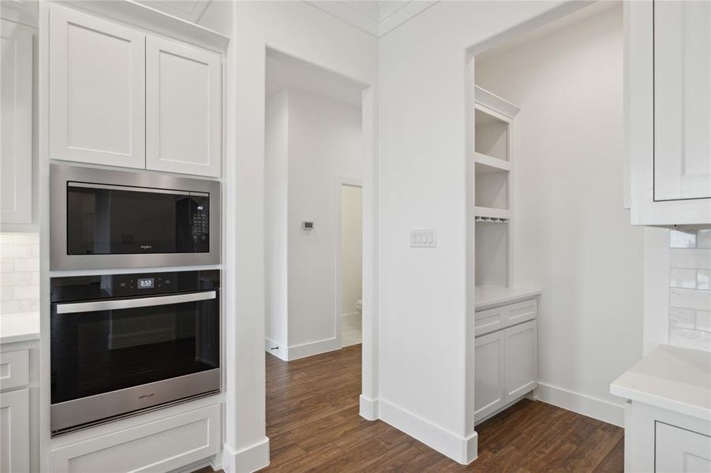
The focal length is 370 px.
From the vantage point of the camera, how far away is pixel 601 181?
2762mm

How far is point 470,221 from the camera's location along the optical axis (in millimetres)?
2250

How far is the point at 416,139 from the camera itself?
2.51 meters

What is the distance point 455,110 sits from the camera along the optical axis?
7.45ft

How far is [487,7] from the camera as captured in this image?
2.12 m

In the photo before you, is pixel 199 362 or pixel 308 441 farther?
pixel 308 441

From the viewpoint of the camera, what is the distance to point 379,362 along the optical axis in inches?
110

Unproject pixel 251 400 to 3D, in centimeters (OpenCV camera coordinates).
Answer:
(-59, 92, 210)

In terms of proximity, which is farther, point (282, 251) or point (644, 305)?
point (282, 251)

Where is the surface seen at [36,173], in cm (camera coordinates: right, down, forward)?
(-174, -35, 203)

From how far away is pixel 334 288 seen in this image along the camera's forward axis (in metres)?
4.48

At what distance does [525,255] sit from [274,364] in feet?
8.87

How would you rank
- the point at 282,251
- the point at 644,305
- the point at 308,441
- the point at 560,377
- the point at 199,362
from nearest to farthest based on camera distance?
the point at 644,305 → the point at 199,362 → the point at 308,441 → the point at 560,377 → the point at 282,251

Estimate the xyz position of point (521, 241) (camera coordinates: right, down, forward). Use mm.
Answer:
(1428, 44, 3203)

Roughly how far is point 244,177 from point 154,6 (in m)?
1.51

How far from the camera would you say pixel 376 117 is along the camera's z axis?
2.79 metres

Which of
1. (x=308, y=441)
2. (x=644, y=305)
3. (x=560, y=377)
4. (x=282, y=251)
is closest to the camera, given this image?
(x=644, y=305)

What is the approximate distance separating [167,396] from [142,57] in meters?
1.74

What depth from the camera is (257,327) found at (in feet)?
6.98

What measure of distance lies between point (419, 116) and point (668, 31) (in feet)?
4.56

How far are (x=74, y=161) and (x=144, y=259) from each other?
1.79ft

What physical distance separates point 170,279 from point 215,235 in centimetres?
33
